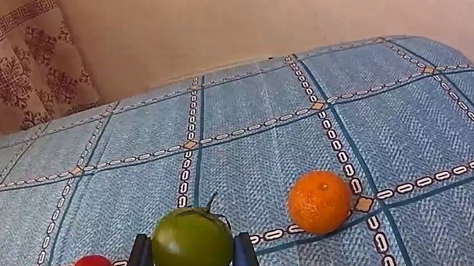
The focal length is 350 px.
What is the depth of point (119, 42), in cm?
104.7
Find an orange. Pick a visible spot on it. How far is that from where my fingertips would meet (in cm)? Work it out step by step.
Where the fingertips would meet: pixel (195, 251), depth ≈ 12.9 cm
Orange: pixel (319, 202), depth ≈ 18.9 cm
Ahead = object depth − fingertip depth = 18.9 − 12.9 = 6.0 cm
Right of the fingertips ≈ 7.2 cm
Down from the fingertips ≈ -1.0 cm
Straight-line distance = √(ahead² + right² + down²) = √(6.0² + 7.2² + (-1.0)²) = 9.4 cm
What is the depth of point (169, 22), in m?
1.00
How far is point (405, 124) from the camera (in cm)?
23.7
